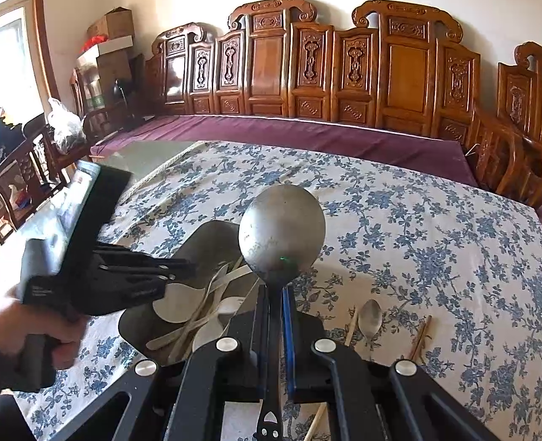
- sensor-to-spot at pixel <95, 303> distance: 0.145 m
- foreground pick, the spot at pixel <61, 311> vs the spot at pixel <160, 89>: the spot at pixel <61, 311>
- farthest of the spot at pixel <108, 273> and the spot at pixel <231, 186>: the spot at pixel <231, 186>
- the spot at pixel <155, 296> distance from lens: 0.182 m
